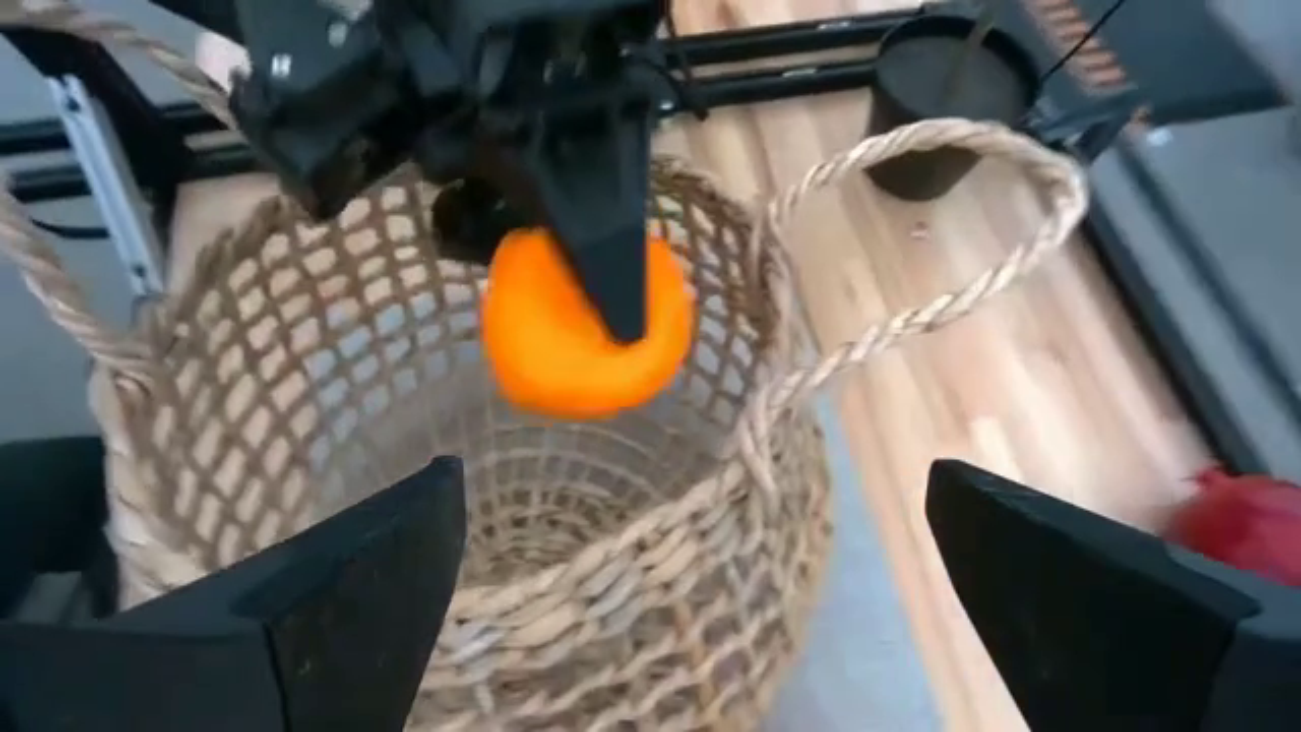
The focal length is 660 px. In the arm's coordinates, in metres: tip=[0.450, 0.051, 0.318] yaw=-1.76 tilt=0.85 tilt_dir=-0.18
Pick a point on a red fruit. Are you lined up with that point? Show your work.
Red fruit: pixel (1234, 525)
Spot straight below the gripper: (682, 598)
Error right in the image ≈ 0.324 m
Error up in the image ≈ 0.063 m
Image right, in the arm's axes = (cos(yaw), sin(yaw)) = (cos(-1.76), sin(-1.76)) = (-0.188, -0.982)
Image up, in the arm's axes = (-sin(yaw), cos(yaw)) = (0.982, -0.188)
Move = error right × image right + error up × image up = 0.324 × (-0.188, -0.982) + 0.063 × (0.982, -0.188) = (0.001, -0.330) m
New position = tip + move = (0.450, 0.051) + (0.001, -0.330) = (0.451, -0.279) m
Distance to move = √(0.001² + (-0.330)²) = 0.330 m
Lined up (within 0.02 m)? 0.330 ≥ 0.02, so no
